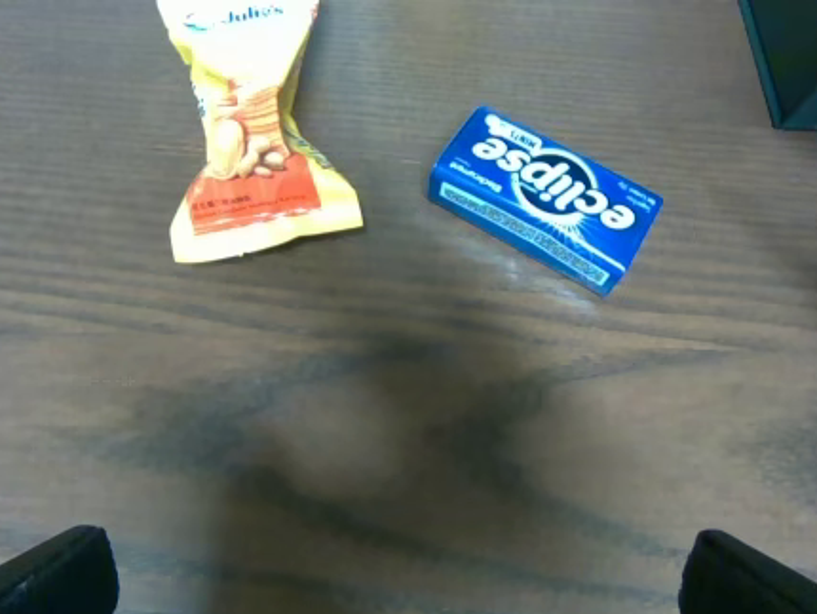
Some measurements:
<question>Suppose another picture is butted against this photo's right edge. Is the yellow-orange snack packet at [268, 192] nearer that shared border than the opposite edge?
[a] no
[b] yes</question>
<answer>a</answer>
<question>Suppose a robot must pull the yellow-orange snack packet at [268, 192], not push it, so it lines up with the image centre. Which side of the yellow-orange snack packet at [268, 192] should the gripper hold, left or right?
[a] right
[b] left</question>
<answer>a</answer>
